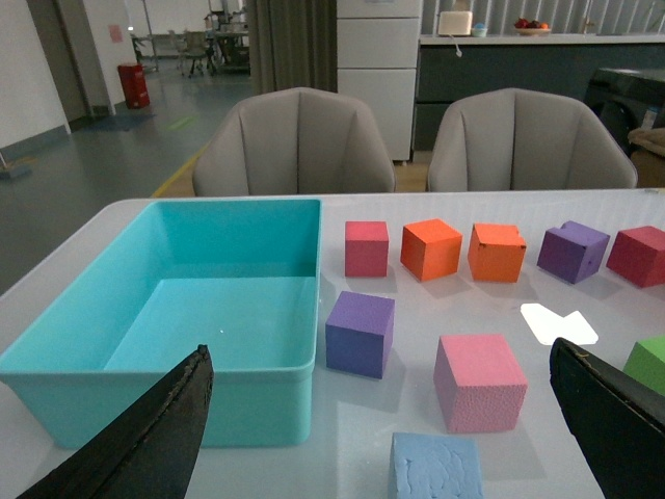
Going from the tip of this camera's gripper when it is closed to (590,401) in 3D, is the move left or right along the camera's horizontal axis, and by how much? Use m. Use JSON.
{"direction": "right", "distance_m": 0.044}

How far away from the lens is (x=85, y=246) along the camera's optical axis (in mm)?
686

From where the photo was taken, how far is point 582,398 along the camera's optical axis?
0.087m

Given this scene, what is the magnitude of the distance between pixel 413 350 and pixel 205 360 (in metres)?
0.393

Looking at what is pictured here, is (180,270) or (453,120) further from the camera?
(453,120)

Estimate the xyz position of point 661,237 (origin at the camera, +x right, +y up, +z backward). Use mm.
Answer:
(443, 24, -553)

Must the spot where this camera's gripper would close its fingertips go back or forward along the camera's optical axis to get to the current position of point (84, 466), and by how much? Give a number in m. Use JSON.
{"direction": "back", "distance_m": 0.037}

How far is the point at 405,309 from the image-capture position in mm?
529

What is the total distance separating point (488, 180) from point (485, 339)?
76.8 cm

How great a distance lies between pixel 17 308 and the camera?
21.19 inches

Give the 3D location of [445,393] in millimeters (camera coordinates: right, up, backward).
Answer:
(102, -125, -374)

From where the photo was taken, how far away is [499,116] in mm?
1035

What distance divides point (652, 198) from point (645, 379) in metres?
0.641

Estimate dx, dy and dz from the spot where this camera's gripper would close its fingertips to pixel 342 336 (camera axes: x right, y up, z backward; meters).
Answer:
(0.001, -0.057, -0.302)

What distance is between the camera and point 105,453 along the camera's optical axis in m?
0.067

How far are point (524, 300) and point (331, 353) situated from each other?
0.913 feet

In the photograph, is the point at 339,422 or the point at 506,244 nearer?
the point at 339,422

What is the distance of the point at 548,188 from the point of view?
1.044 m

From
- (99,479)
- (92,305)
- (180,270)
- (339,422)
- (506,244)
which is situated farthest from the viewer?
(180,270)

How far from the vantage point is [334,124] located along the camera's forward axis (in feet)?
3.308

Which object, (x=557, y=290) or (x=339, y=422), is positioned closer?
(x=339, y=422)

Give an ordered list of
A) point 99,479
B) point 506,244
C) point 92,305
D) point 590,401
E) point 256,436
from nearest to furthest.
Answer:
point 99,479 < point 590,401 < point 256,436 < point 92,305 < point 506,244

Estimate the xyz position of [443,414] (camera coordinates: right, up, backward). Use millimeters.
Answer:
(103, -147, -381)

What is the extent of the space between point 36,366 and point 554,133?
1.124 meters

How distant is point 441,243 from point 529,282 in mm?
142

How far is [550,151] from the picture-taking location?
1.031 m

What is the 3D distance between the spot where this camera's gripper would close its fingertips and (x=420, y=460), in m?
0.220
